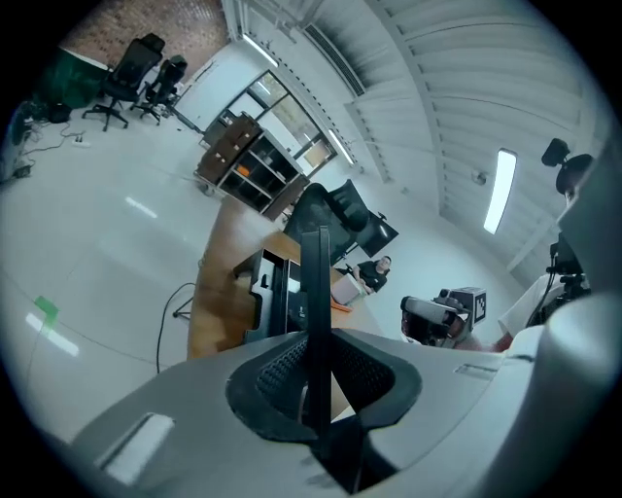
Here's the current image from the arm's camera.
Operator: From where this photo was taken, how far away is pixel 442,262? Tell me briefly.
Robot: Pixel 442,262 lies at roughly 1.83m from the camera.
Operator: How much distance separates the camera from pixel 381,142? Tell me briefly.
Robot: The camera is separated from pixel 381,142 by 2.34m.
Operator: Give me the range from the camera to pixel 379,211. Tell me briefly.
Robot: The camera is separated from pixel 379,211 by 2.89m.
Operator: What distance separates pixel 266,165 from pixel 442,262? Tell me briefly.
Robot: Pixel 266,165 and pixel 442,262 sit about 2.83m from each other.
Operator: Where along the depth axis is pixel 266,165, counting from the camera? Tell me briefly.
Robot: In this image, the depth of pixel 266,165 is roughly 1.56m.
